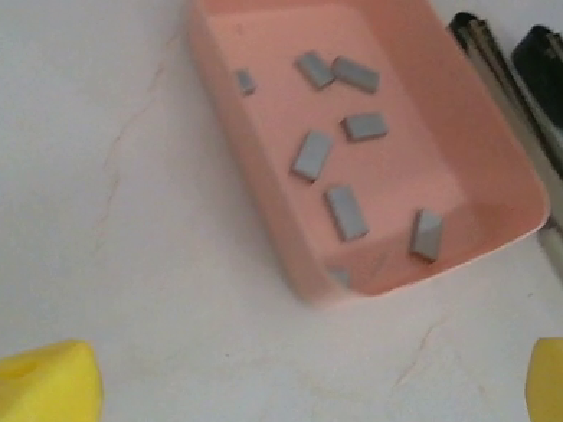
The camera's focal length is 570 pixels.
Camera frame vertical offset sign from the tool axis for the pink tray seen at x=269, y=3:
Up.
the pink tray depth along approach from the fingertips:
25.3 centimeters.
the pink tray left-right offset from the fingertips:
Left by 2.3 centimeters.
